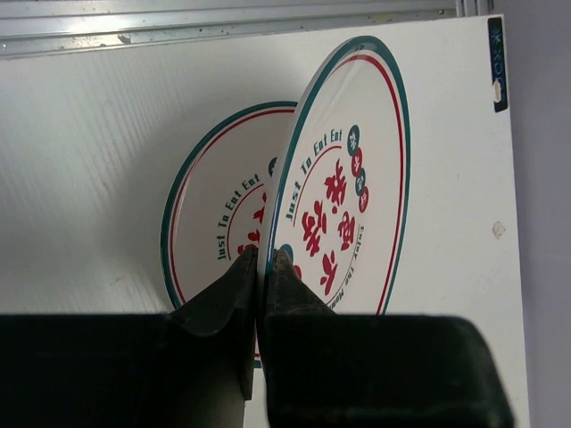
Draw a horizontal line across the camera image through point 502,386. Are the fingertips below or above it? Above
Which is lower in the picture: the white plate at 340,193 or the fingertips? The fingertips
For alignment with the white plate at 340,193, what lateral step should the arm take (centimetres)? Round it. right by 4
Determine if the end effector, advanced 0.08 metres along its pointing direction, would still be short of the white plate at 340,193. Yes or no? No
